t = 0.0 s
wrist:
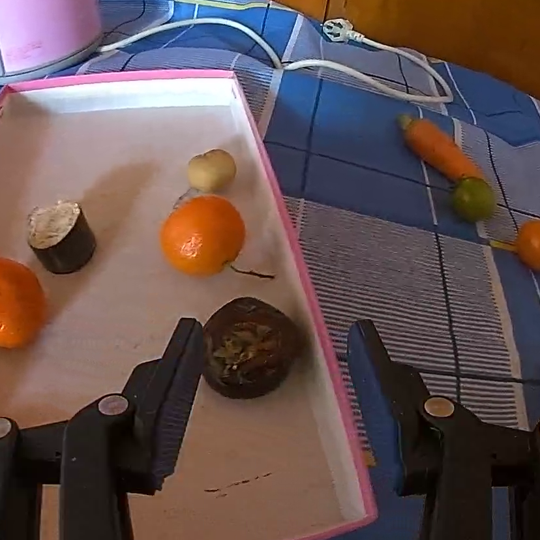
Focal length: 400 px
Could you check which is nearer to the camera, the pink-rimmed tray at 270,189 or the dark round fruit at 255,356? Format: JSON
{"value": "dark round fruit"}
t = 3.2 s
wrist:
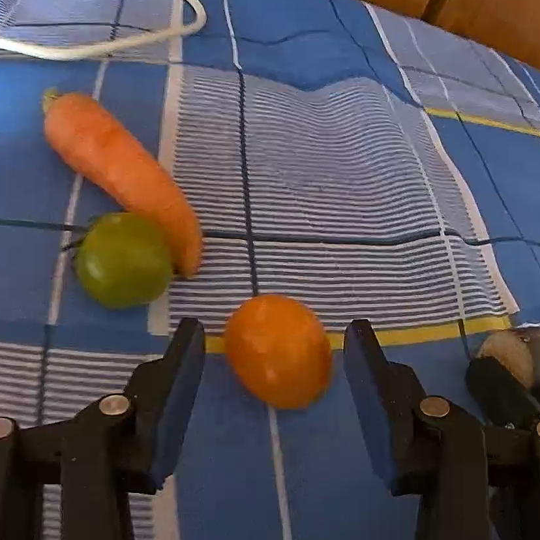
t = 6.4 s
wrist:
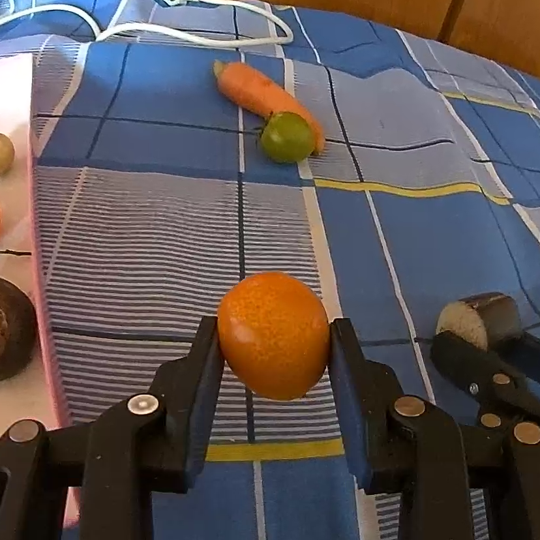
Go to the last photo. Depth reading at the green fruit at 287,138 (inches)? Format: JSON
{"value_in": 9.4}
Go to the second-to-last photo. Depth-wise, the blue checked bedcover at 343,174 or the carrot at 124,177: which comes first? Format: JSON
{"value": "carrot"}
